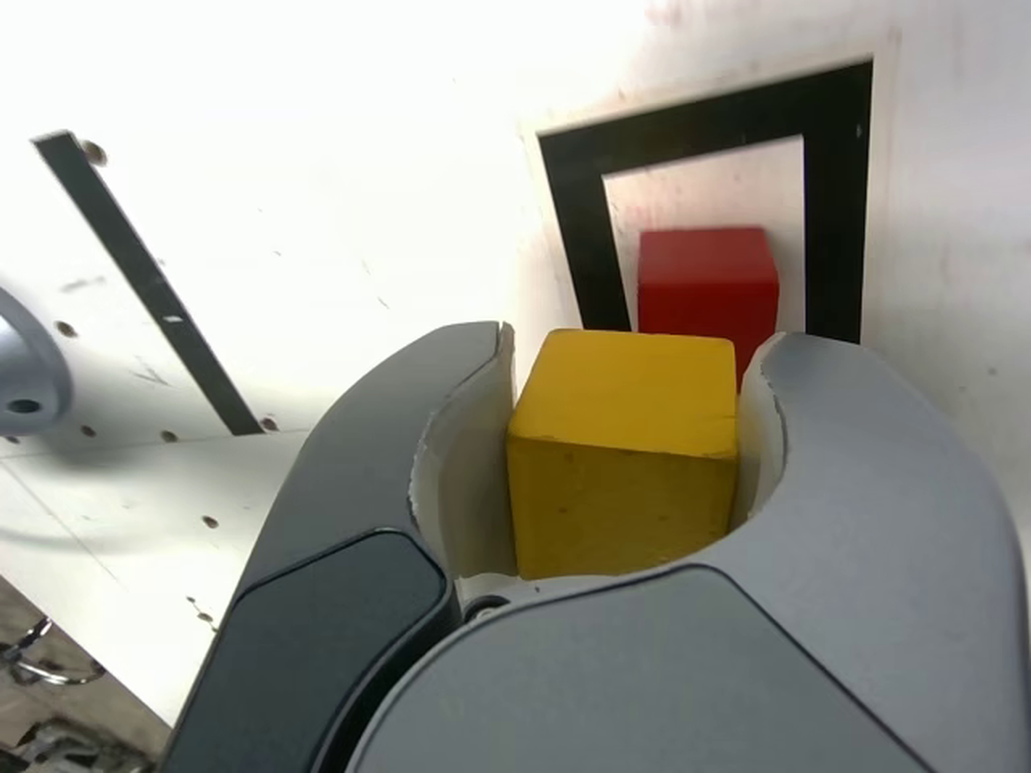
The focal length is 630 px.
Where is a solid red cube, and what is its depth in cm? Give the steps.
Position in the image: (706, 282)
Edges: (638, 305), (777, 305)
Apparent size = 777 − 638 = 139 px
Real size ≈ 3.9 cm
Depth = focal length × real size ÷ apparent size = 630 × 3.9 ÷ 139 = 17.7 cm
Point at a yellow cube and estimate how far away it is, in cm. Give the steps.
Position in the image: (624, 422)
Edges: (508, 454), (735, 454)
Apparent size = 735 − 508 = 227 px
Real size ≈ 3.8 cm
Depth = focal length × real size ÷ apparent size = 630 × 3.8 ÷ 227 = 10.5 cm
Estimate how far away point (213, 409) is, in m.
0.312
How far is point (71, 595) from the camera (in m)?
0.463
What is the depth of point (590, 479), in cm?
10.9
